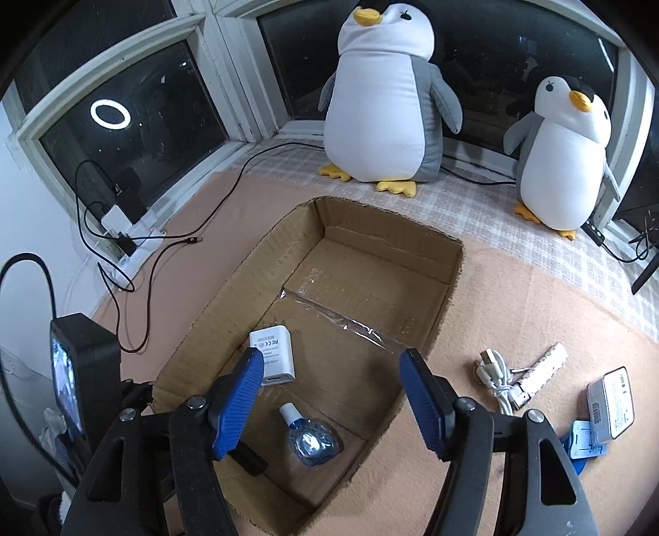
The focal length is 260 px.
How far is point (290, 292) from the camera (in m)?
0.266
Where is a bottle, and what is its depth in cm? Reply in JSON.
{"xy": [311, 439], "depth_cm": 16.7}
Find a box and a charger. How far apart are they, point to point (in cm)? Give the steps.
Box: at (231, 297), depth ≈ 22.2 cm
Charger: at (272, 359), depth ≈ 20.5 cm
Gap in the image plane ≈ 6.6 cm
Depth gap = 22.2 − 20.5 = 1.7 cm
Distance = √(gap in the image plane² + depth gap²) = √(6.6² + 1.7²) = 6.8 cm
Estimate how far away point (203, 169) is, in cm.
47.7
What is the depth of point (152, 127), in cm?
34.6
